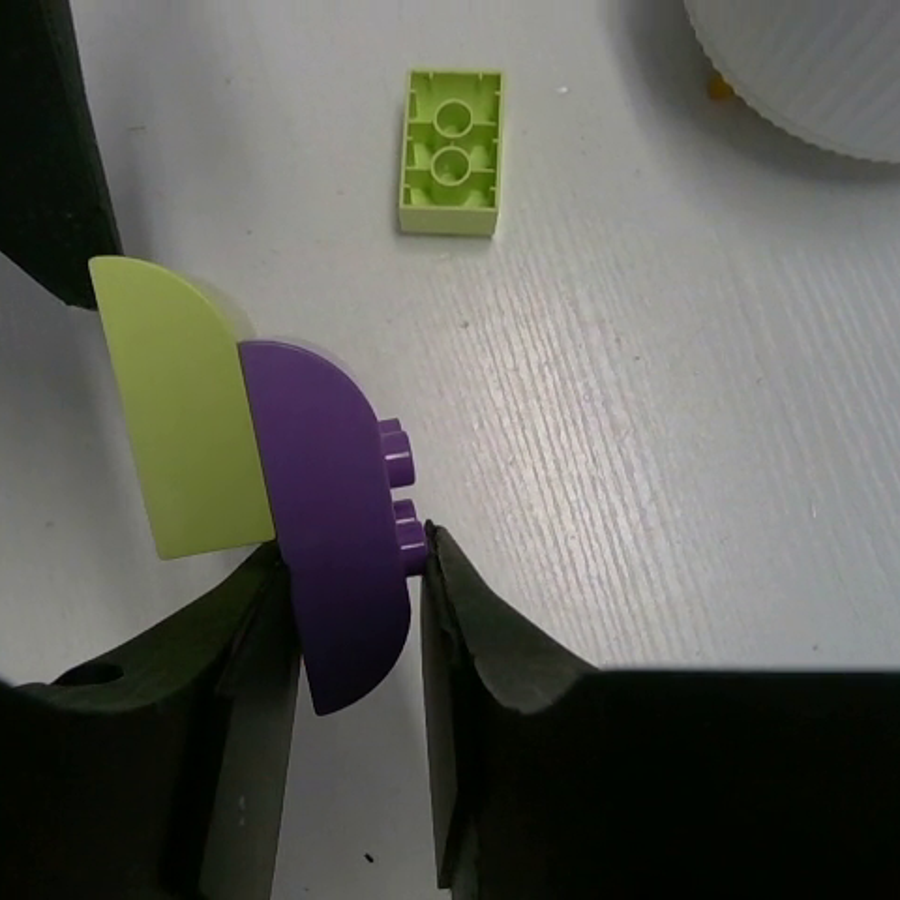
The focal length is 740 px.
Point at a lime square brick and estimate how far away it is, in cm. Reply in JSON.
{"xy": [456, 107], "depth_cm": 23.6}
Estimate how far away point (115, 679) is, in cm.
7.4
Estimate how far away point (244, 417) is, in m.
0.113
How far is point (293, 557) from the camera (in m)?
0.120
